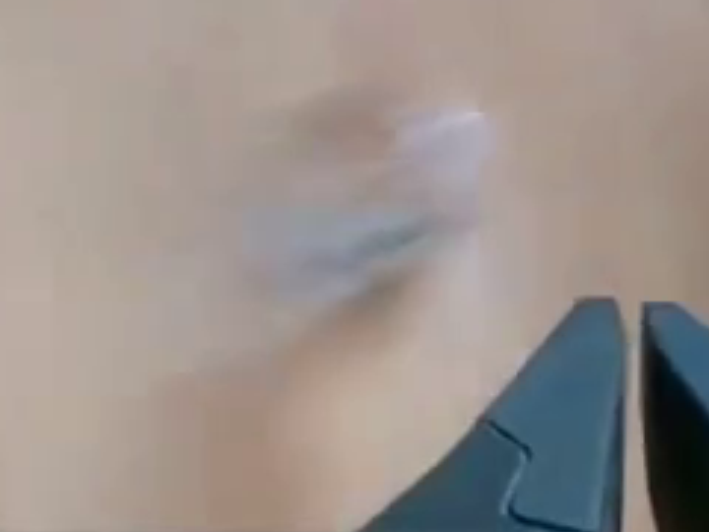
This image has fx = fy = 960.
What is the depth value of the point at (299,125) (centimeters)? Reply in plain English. The photo places the point at (299,125) at a depth of 27.0 centimetres.
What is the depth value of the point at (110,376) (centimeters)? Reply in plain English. The photo places the point at (110,376) at a depth of 24.6 centimetres.
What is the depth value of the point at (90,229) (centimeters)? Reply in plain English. The photo places the point at (90,229) at a depth of 25.7 centimetres.
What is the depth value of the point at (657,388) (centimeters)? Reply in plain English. The photo places the point at (657,388) at a depth of 8.9 centimetres.
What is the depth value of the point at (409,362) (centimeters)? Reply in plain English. The photo places the point at (409,362) at a depth of 25.0 centimetres.
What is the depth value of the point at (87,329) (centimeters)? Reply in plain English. The photo places the point at (87,329) at a depth of 24.9 centimetres.
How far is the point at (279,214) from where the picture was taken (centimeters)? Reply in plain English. The point at (279,214) appears at a camera distance of 26.1 centimetres.
